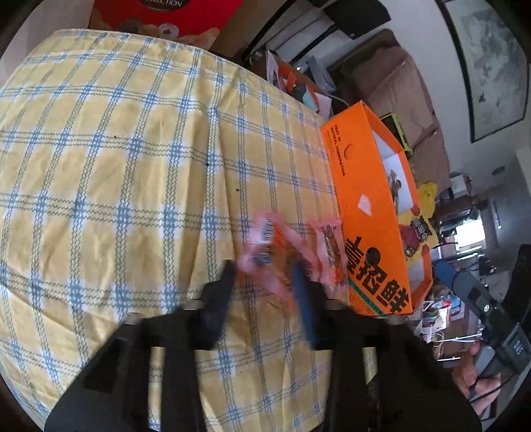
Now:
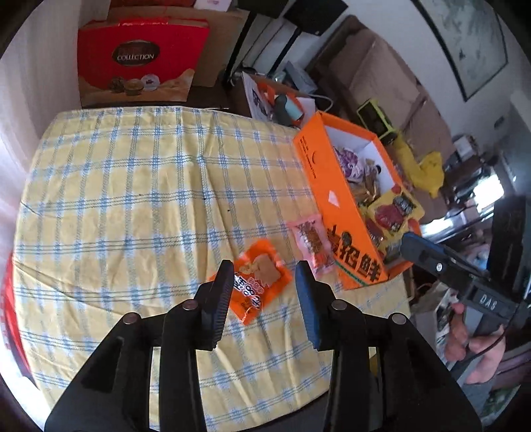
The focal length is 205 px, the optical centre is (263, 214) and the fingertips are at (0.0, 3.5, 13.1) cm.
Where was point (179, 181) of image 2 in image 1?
[177, 131]
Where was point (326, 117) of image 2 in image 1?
[367, 110]
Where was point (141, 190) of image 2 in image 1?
[120, 131]
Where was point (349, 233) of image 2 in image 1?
[378, 250]
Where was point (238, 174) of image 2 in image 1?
[257, 145]
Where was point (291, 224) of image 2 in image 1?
[314, 225]
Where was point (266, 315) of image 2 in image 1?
[266, 345]
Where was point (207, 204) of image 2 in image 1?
[210, 172]
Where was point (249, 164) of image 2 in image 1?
[271, 137]
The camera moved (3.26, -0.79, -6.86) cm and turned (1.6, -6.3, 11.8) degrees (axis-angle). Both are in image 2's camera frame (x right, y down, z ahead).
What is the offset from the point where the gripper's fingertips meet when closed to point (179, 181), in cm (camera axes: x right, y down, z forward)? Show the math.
Match in image 1: (177, 131)
Lens distortion: too large to triangulate
Estimated depth ~ 20.6 cm
Right of the camera ~ -9.1 cm
Down from the camera ~ -3.6 cm
Offset = (right, down, depth) - fingertips = (-9.1, -3.6, 20.6) - (0.0, 3.5, 13.1) = (-9.1, -7.1, 7.5) cm
Would the fingertips close on that exact spot? no
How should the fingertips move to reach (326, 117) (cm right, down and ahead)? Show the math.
Match in image 1: (367, 110)
Lens distortion: too large to triangulate
Estimated depth ~ 27.3 cm
Right of the camera ~ 9.3 cm
Down from the camera ~ -14.5 cm
Offset = (right, down, depth) - fingertips = (9.3, -14.5, 27.3) - (0.0, 3.5, 13.1) = (9.3, -18.0, 14.2) cm
Would the fingertips close on that exact spot? no
